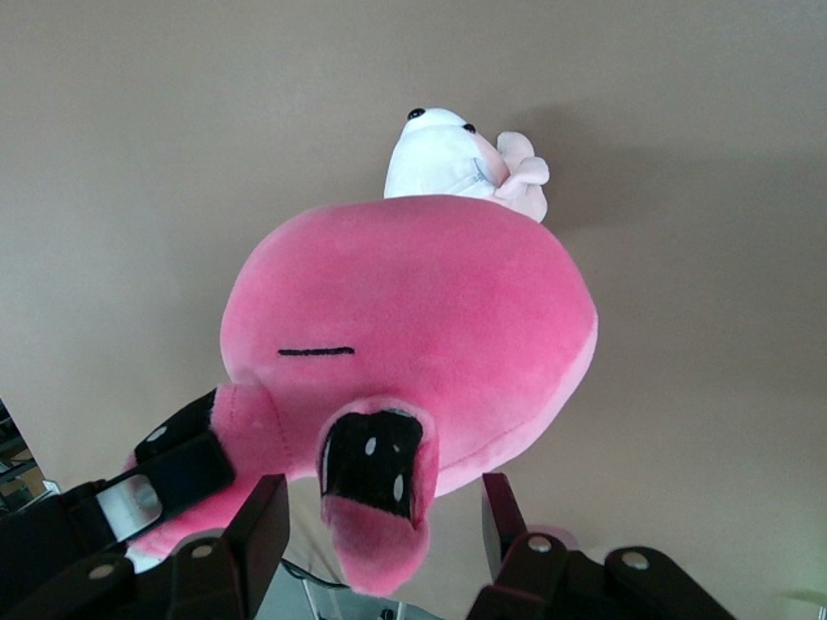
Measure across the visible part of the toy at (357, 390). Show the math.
Actual size ≈ 12.5 cm
Opposite edges: (220, 338), (520, 452)
Size in pixels = sqrt((520 - 220)^2 + (452 - 338)^2) = 321 px
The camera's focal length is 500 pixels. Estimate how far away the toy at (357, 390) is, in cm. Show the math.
Distance = focal length * actual size / size in pixels = 500 * 12.5 / 321 = 19.5 cm
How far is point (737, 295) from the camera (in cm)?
46.9
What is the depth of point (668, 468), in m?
0.570
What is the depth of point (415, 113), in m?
0.387
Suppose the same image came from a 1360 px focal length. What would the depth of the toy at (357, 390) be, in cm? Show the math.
Distance = focal length * actual size / size in pixels = 1360 * 12.5 / 321 = 53.0 cm
